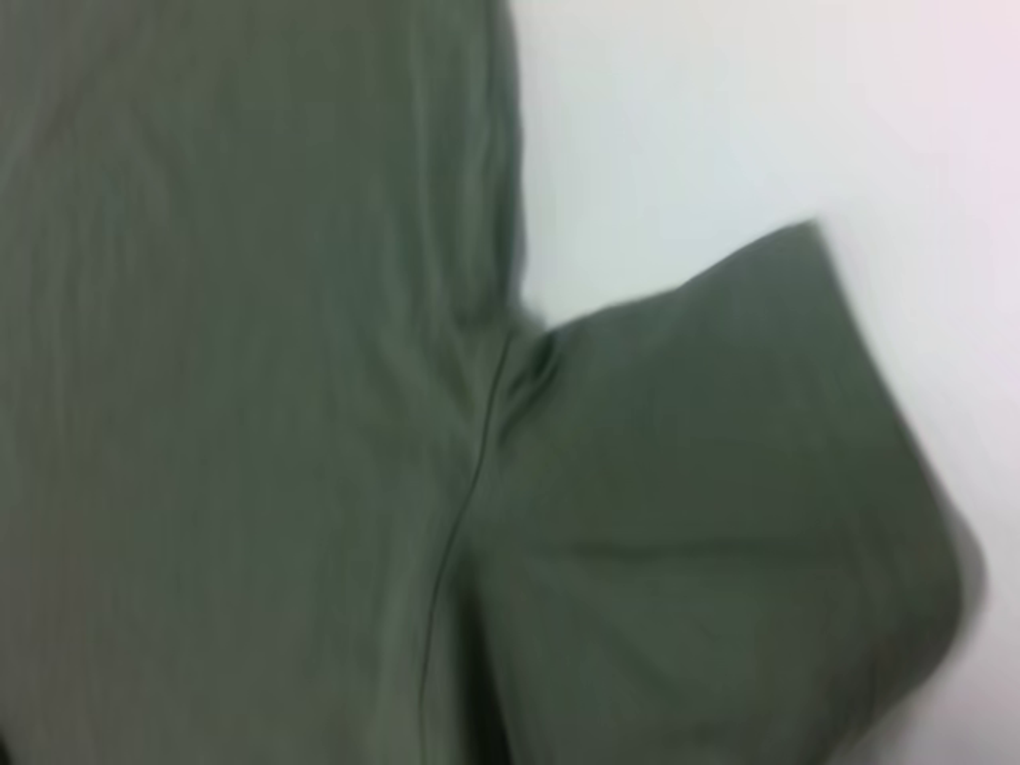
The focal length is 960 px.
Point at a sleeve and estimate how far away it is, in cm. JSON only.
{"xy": [717, 580], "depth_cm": 22.9}
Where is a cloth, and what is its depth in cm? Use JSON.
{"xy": [335, 510], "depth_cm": 31.1}
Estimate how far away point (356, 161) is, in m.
0.333
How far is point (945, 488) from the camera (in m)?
0.204
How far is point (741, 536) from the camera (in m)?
0.228
